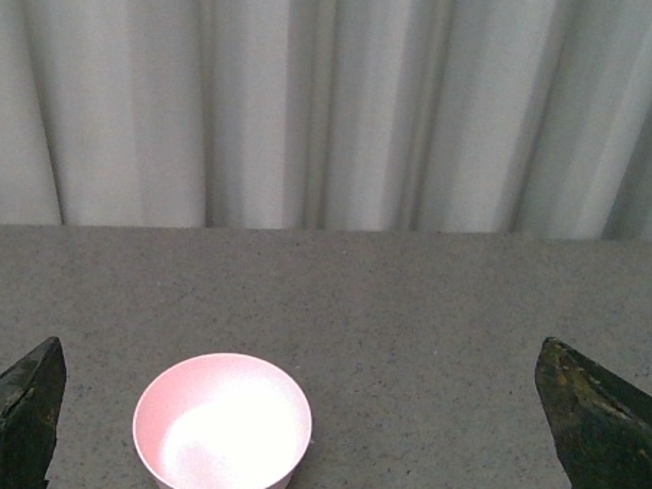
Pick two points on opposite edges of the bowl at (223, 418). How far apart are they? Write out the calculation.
True size ≈ 11.8 cm
Opposite edges: (154, 480), (296, 385)
Size in pixels = √((296 - 154)² + (480 - 385)²) = 171 px
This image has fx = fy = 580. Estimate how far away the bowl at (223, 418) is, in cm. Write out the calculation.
Distance = focal length × true size / size in pixels = 580 × 11.8 / 171 = 40.0 cm
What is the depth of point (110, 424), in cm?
44.5
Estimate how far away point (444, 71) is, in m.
0.649
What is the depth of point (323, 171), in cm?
70.6
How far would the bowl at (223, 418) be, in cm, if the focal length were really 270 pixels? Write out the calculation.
Distance = focal length × true size / size in pixels = 270 × 11.8 / 171 = 18.6 cm
